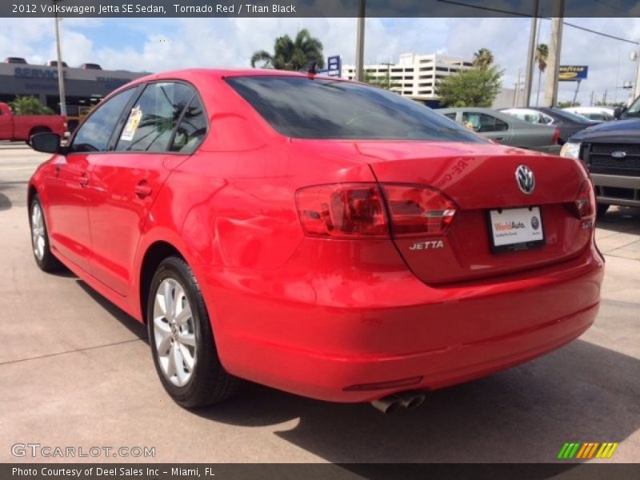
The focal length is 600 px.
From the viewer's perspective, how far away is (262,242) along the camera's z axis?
232 cm

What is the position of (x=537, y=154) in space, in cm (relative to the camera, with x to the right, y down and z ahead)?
(96, -38, 266)

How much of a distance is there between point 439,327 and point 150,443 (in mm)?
1380

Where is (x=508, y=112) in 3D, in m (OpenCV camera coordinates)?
(4.42, -2.99, 14.03)

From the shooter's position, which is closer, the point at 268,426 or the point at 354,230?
the point at 354,230

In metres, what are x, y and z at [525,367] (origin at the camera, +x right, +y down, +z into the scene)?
(1.20, 0.75, 3.51)

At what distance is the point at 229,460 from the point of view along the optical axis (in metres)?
2.51

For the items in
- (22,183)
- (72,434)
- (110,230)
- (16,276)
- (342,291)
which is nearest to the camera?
(342,291)

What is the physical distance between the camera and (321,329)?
214cm

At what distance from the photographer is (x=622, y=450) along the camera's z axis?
2.65 m

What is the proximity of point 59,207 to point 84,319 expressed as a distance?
93 cm

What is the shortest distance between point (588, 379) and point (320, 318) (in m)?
2.00

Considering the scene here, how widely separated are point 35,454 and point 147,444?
0.46 m

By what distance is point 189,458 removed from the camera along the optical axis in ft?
8.25

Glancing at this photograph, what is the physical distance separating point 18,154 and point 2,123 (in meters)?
4.53

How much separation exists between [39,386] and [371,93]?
2.43 meters

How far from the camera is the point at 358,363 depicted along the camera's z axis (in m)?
2.12

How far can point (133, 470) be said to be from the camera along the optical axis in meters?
2.45

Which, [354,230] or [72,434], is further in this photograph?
[72,434]

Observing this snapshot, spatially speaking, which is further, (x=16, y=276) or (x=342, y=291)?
(x=16, y=276)

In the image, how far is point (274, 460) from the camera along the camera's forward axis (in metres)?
2.52

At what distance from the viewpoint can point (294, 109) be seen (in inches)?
112

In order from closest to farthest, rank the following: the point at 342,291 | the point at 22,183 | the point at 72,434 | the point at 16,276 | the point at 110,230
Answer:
the point at 342,291 < the point at 72,434 < the point at 110,230 < the point at 16,276 < the point at 22,183
